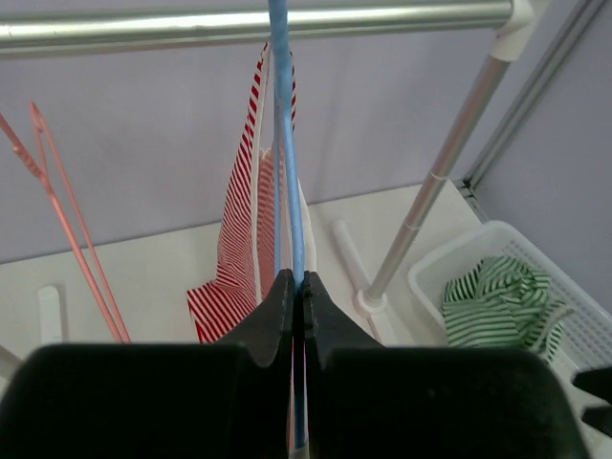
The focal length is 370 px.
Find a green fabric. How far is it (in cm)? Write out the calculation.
Position in the image: (498, 306)
Edge pixels: (443, 295), (565, 315)
Size in pixels = √((565 − 443)² + (315 − 295)²) = 124 px
Real size ≈ 20.5 cm
Depth = focal length × real size / size in pixels = 370 × 20.5 / 124 = 61.2 cm
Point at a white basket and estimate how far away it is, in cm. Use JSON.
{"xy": [587, 339], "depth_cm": 63.9}
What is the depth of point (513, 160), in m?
0.825
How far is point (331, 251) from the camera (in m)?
0.749
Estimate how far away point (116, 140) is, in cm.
53.5
